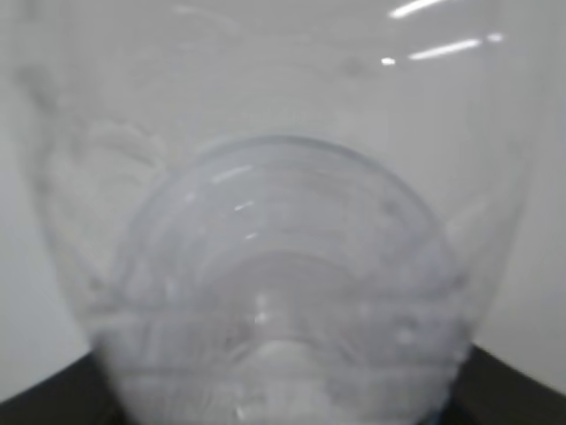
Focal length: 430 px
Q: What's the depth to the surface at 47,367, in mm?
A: It's roughly 295mm from the lens.
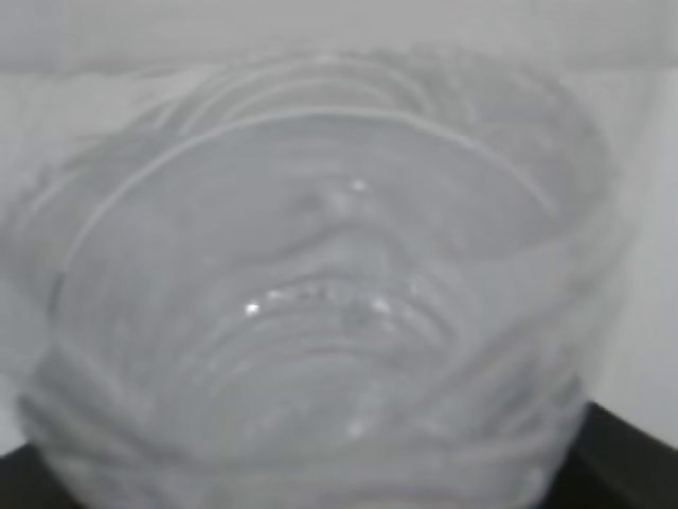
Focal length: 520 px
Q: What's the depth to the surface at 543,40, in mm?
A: It's roughly 354mm from the lens.
